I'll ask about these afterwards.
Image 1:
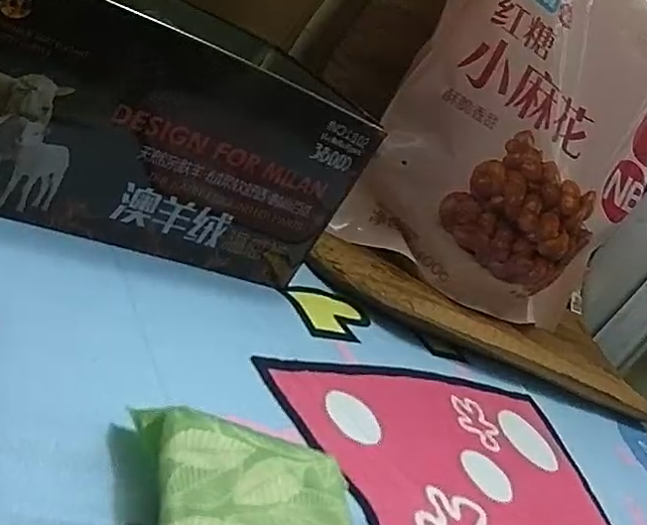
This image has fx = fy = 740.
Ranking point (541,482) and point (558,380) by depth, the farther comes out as point (558,380).
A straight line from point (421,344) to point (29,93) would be 23 centimeters long.
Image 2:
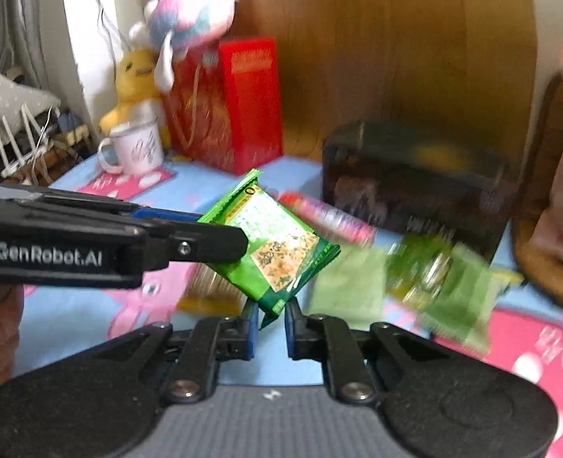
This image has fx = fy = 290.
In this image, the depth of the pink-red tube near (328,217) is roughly 28 centimeters.
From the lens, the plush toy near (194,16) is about 31 centimeters away.
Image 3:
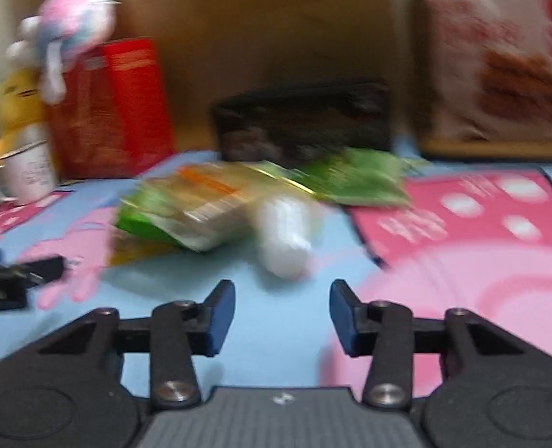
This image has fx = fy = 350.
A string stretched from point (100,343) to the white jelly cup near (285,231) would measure 15 centimeters.
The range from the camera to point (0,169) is 44 centimeters.
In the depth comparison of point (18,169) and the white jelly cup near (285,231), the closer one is the white jelly cup near (285,231).
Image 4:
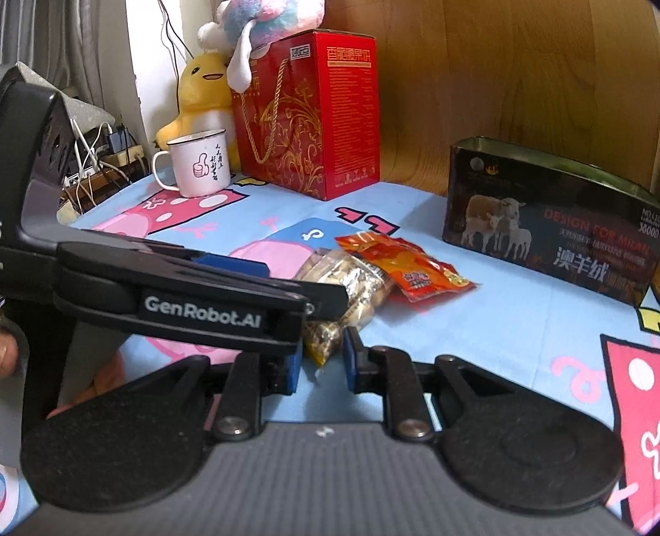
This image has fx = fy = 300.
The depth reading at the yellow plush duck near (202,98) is 40 centimeters.
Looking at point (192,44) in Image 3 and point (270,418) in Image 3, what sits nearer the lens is point (270,418) in Image 3.
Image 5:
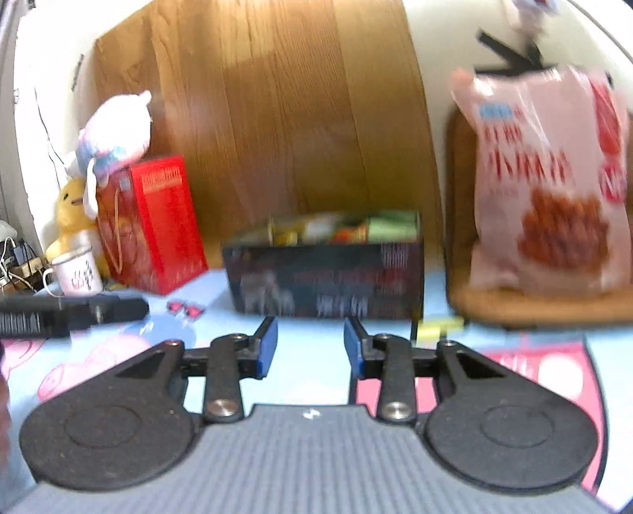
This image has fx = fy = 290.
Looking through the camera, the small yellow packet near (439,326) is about 24 centimeters away.
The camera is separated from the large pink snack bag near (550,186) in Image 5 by 21 centimeters.
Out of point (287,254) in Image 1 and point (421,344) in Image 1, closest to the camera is point (287,254) in Image 1.
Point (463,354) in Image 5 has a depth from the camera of 8 centimeters.
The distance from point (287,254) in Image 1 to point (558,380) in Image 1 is 22 centimeters.
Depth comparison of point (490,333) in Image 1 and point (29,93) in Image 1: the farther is point (490,333) in Image 1.
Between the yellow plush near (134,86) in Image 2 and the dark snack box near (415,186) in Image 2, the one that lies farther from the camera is the yellow plush.
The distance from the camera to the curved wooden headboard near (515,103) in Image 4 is 26 centimeters.
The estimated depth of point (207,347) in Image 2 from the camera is 7 centimeters.
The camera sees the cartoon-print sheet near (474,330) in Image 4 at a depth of 16 centimeters.
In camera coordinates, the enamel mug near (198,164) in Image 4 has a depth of 38 centimeters.
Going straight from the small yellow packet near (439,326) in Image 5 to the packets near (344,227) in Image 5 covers 18 centimeters.
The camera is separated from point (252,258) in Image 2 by 14 centimeters.
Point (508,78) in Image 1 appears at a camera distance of 40 centimeters.
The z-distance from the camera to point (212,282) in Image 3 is 23 centimeters.
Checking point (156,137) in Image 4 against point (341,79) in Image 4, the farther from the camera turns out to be point (156,137) in Image 4.
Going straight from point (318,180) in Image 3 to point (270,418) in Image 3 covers 29 centimeters.
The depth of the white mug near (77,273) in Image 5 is 39 centimeters.
